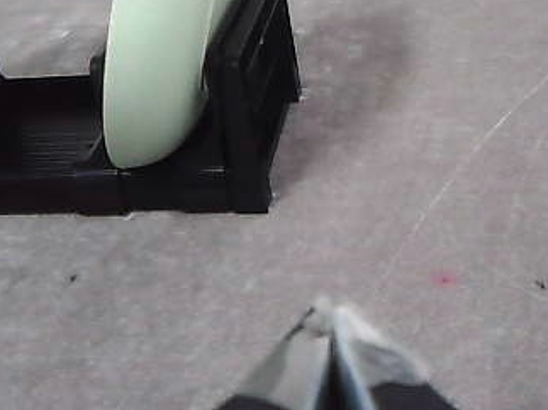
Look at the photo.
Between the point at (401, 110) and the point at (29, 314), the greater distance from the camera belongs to the point at (401, 110).
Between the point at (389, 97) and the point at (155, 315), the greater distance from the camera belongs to the point at (389, 97).
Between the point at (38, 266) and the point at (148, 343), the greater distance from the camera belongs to the point at (38, 266).
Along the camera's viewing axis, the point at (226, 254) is 13.4 in out.
